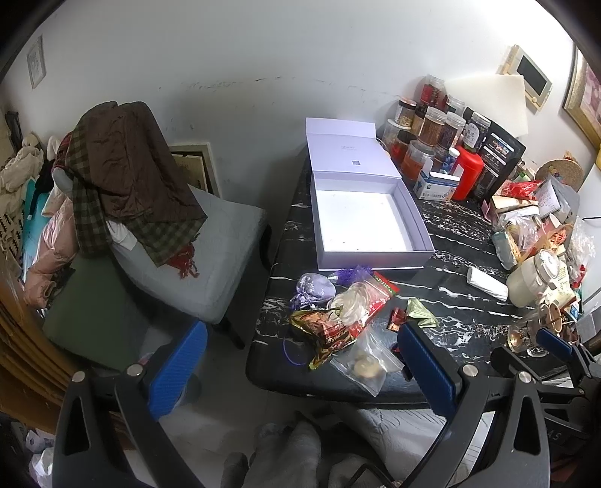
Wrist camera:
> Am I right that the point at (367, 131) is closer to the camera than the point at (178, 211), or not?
Yes
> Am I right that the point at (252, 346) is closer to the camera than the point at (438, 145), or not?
Yes
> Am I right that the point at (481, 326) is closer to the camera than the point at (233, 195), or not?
Yes
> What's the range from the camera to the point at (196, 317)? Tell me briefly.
That's 66.4 cm.
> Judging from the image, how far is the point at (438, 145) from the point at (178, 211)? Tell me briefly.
Approximately 90.5 cm.
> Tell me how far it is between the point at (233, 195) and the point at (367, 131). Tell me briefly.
Just about 70.6 cm.
